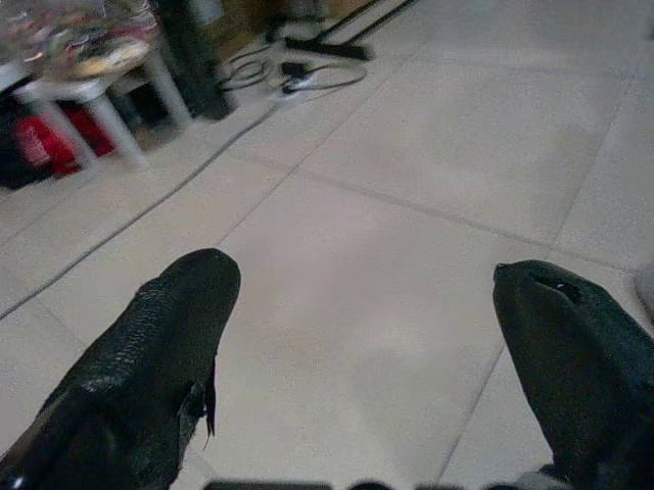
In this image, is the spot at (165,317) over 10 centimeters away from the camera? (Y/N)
N
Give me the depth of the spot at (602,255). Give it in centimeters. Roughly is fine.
67 centimeters
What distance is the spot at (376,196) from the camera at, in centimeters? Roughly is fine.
86 centimeters
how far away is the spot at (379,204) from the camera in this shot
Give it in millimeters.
844 millimeters
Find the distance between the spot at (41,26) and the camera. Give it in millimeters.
875 millimeters
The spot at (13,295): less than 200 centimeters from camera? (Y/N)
Y
